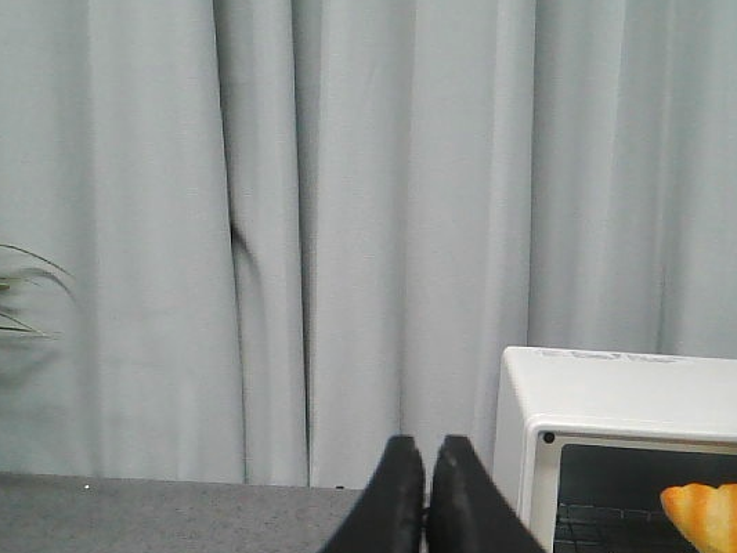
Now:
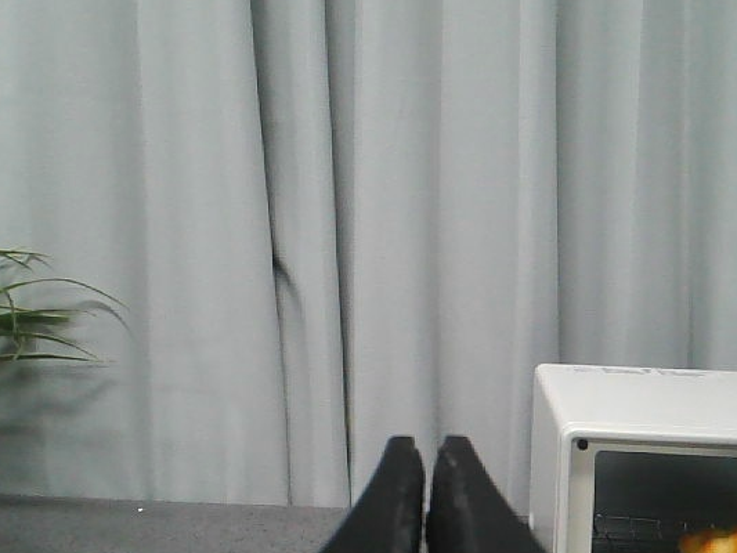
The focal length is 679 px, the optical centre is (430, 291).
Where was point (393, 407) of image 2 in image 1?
[355, 386]
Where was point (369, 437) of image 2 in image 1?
[331, 415]
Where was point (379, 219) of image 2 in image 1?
[344, 190]
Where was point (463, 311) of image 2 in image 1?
[430, 289]
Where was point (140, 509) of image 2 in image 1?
[86, 486]
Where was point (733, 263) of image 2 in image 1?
[707, 247]
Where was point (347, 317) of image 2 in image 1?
[309, 292]
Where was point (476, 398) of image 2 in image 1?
[441, 379]
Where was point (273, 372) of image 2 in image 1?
[229, 347]
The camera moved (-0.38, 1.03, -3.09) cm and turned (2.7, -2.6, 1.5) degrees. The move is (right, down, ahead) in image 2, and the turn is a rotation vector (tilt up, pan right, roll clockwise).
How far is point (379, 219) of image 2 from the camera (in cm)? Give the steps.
Same point in image 1: (344, 190)
Lens distortion: small
Without the rotation = (344, 190) rotated by (-2.7, 2.6, -1.5) degrees = (373, 225)
Shift in x = 373 - 379 = -6 px, too small to triangulate
Depth ≈ 76.7 cm
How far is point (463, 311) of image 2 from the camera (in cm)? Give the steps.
Same point in image 1: (430, 289)
Lens distortion: small
Without the rotation = (430, 289) rotated by (-2.7, 2.6, -1.5) degrees = (461, 321)
Shift in y = 321 - 311 = 10 px
Pixels from centre = 321 - 291 = 30 px
Depth = (focal length · move down - pixels from centre · move ahead) / shift = (679 · 1.03 - 30 · (-3.09)) / 10 = (699.37 - (-92.7)) / 10 = 792.07 / 10 = 79.2 cm
